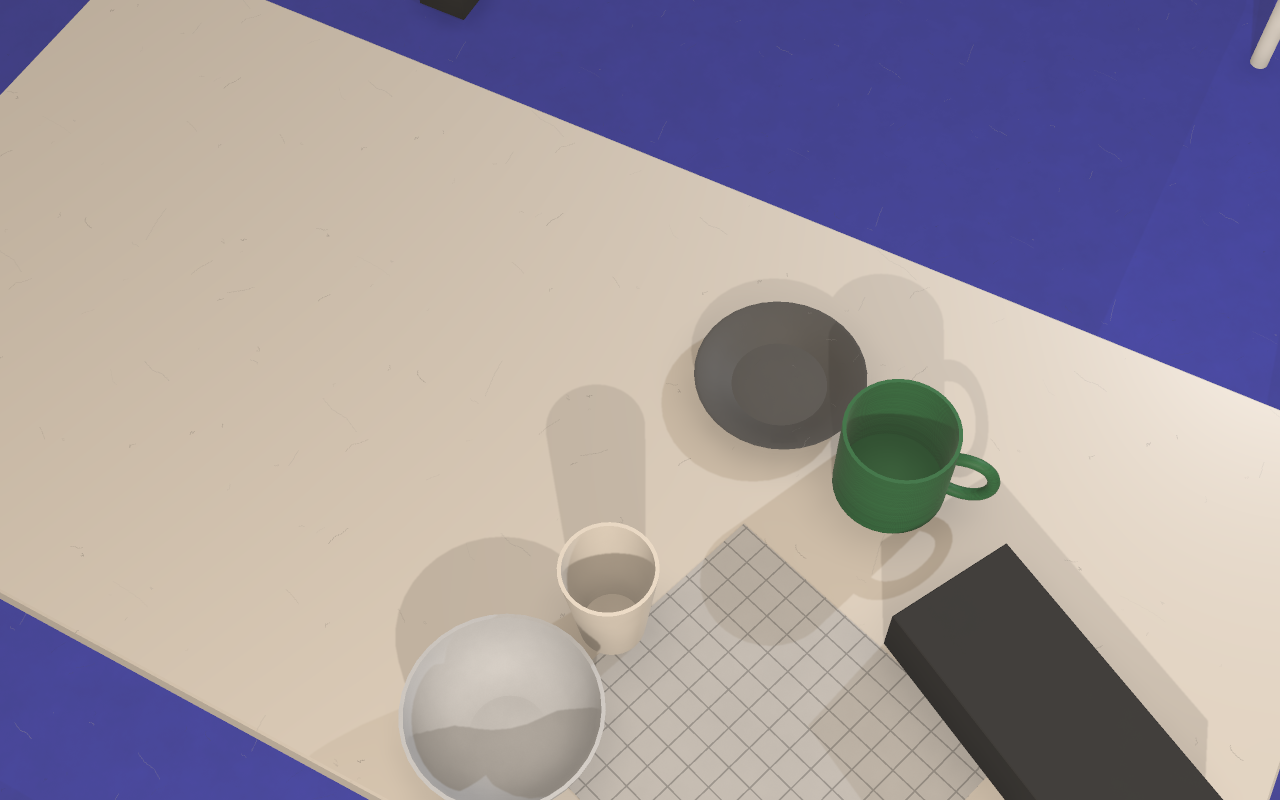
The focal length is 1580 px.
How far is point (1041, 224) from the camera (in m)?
2.413
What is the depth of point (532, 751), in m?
1.164
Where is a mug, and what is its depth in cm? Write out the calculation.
Position in the image: (902, 448)
Endpoints: (872, 384), (931, 518)
Span in pixels = sqrt((931 - 872)^2 + (518 - 384)^2) = 146 px
Physical span ≈ 11.6 cm
Depth = focal length * physical span / span in pixels = 1580 * 11.6 / 146 = 125.5 cm
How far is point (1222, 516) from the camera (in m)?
1.257
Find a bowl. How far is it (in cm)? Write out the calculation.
Position in the image: (502, 710)
Endpoints: (399, 706), (604, 706)
Span in pixels = 604 - 399 = 205 px
Physical span ≈ 14.7 cm
Depth = focal length * physical span / span in pixels = 1580 * 14.7 / 205 = 113.3 cm
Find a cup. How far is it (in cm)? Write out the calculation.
Position in the image: (609, 584)
Endpoints: (589, 526), (639, 640)
Span in pixels = sqrt((639 - 589)^2 + (640 - 526)^2) = 124 px
Physical span ≈ 9.6 cm
Depth = focal length * physical span / span in pixels = 1580 * 9.6 / 124 = 122.3 cm
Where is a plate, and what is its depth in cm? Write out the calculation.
Position in the image: (779, 374)
Endpoints: (709, 333), (844, 413)
Span in pixels = sqrt((844 - 709)^2 + (413 - 333)^2) = 157 px
Physical span ≈ 13.2 cm
Depth = focal length * physical span / span in pixels = 1580 * 13.2 / 157 = 132.8 cm
